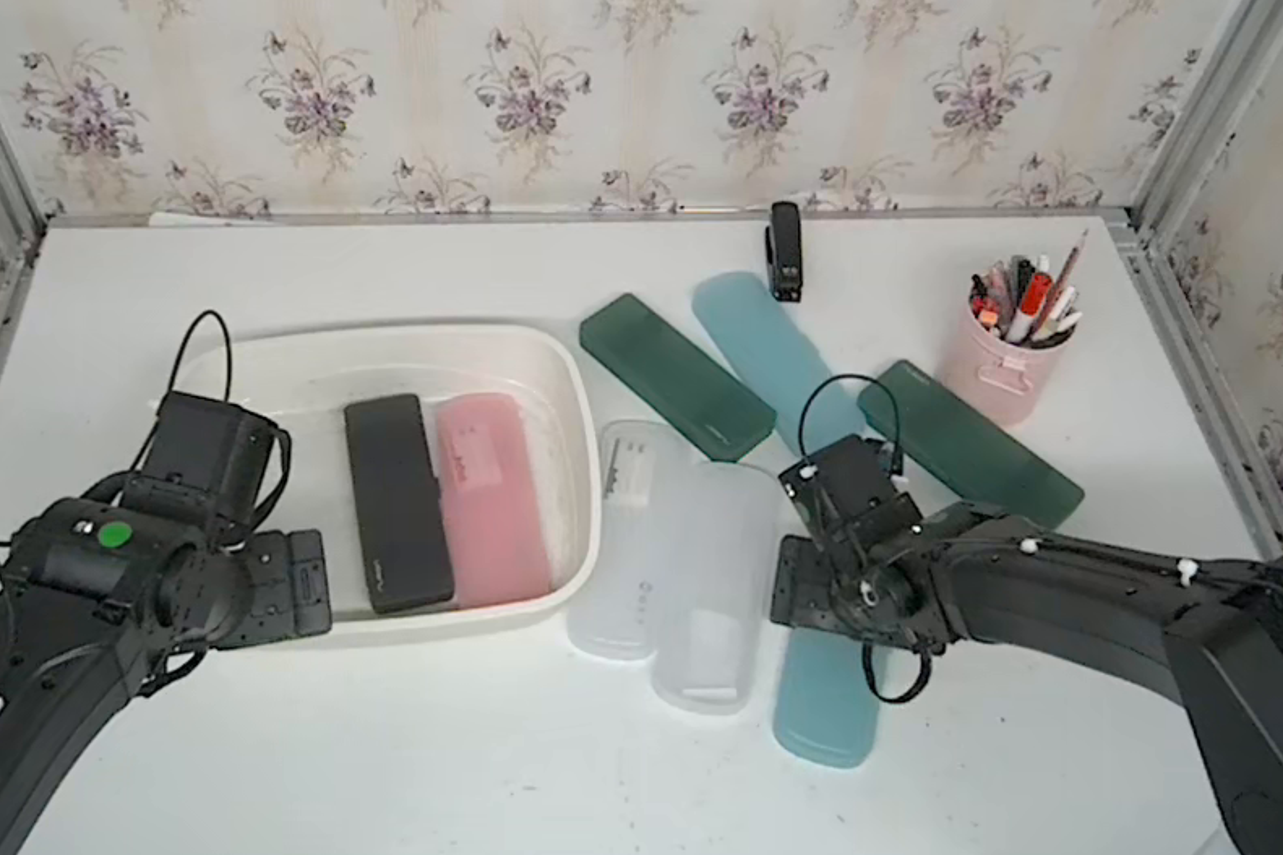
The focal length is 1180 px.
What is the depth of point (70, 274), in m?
1.200
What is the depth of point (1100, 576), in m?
0.575
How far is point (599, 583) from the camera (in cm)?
89.1
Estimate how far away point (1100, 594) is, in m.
0.561
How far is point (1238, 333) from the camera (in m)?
1.155
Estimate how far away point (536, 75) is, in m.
1.150
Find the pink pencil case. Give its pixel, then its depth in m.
(495, 521), 1.004 m
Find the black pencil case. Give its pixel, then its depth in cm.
(404, 545), 96.4 cm
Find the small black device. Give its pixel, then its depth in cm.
(785, 242), 116.9 cm
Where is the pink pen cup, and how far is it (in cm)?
(1019, 317), 101.6 cm
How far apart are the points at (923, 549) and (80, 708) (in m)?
0.457
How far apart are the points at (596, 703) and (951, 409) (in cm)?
42.1
